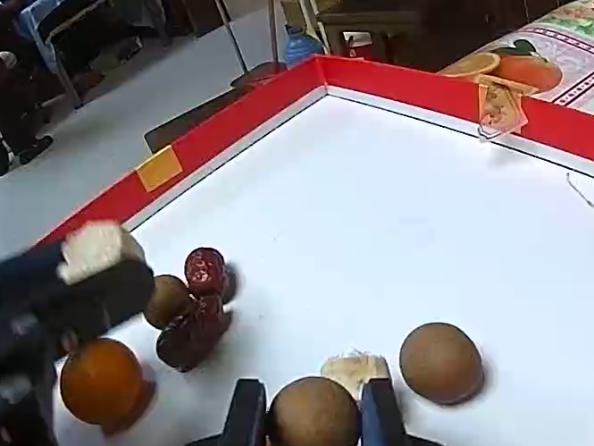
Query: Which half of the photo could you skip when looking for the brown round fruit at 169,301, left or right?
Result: right
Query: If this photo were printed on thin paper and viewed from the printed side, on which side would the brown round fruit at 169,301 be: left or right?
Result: left
